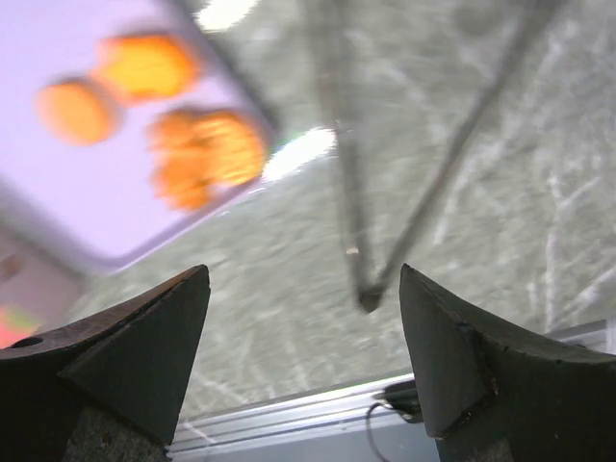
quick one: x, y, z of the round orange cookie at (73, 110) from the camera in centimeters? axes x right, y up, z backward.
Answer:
(-15.3, 7.6, -23.8)
